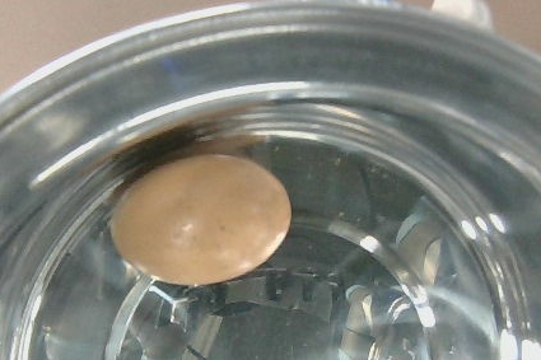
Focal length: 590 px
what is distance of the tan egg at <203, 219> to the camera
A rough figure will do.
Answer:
0.19 m
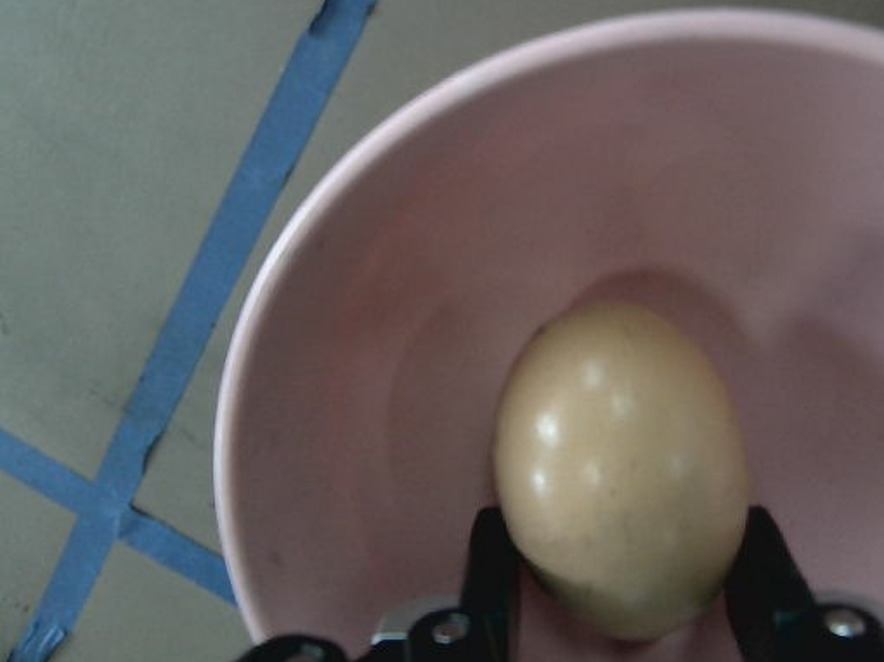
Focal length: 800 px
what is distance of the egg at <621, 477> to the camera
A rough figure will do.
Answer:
0.13 m
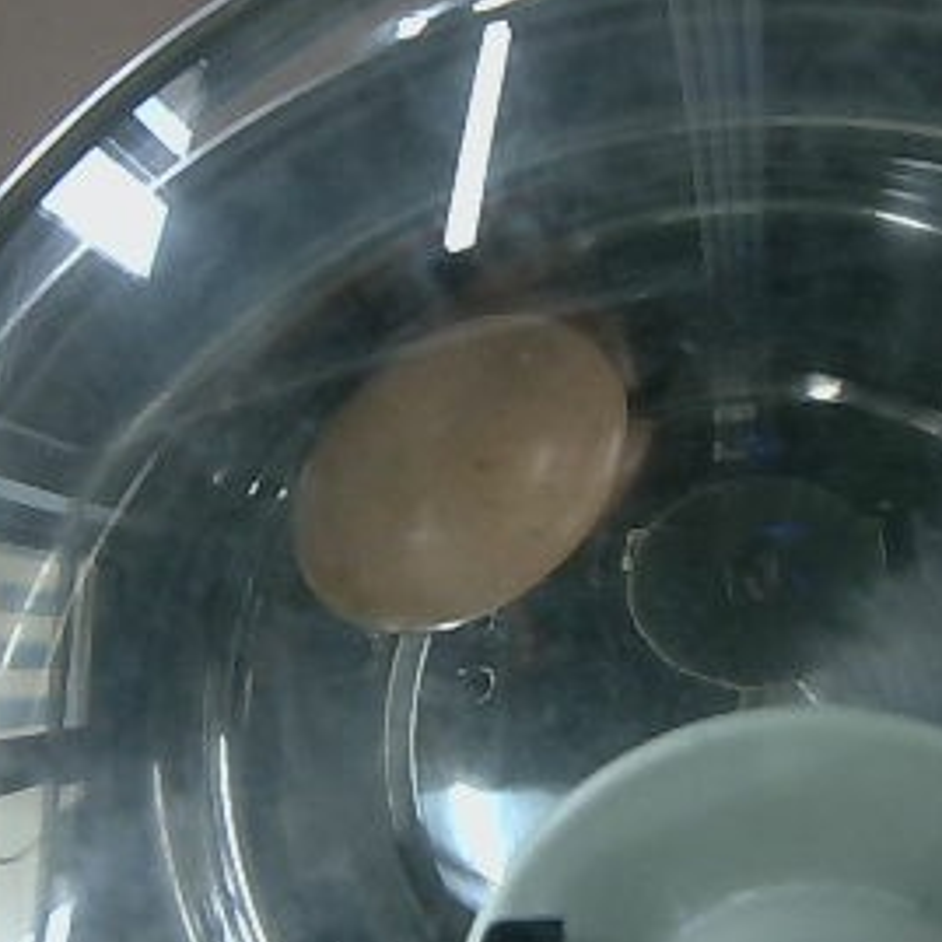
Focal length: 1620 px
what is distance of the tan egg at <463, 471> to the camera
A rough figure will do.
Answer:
0.25 m
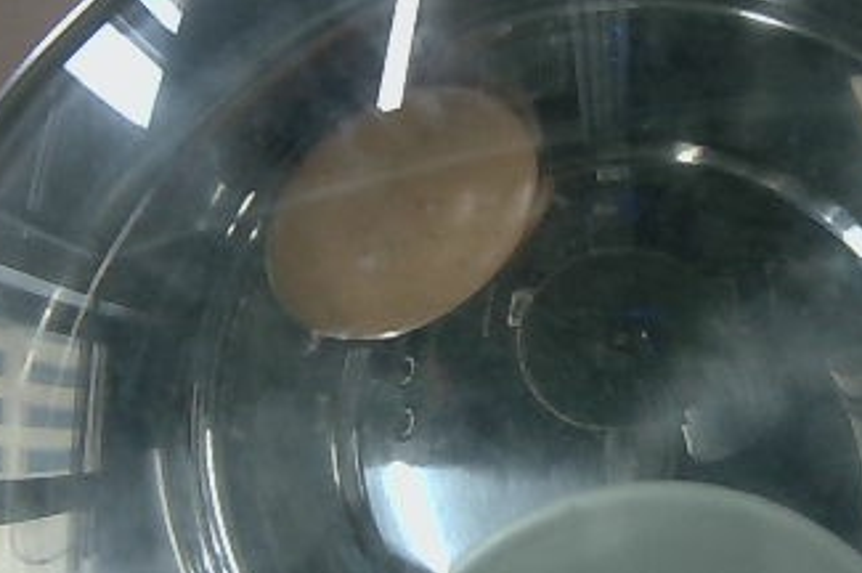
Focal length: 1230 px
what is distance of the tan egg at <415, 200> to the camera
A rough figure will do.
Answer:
0.23 m
